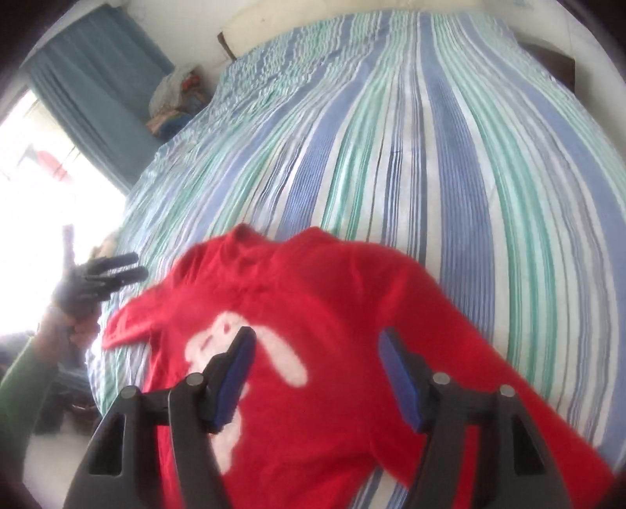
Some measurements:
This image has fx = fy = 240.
extra depth of the surface at (322, 75) over the surface at (211, 166): 8.3 cm
the surface at (421, 318) distance from viewpoint: 16.9 cm
range to the surface at (473, 124): 23.2 cm
the surface at (141, 166) distance from the surface at (211, 166): 151.9 cm
the surface at (253, 151) camera depth: 45.2 cm
measured depth of the surface at (141, 166): 139.7 cm
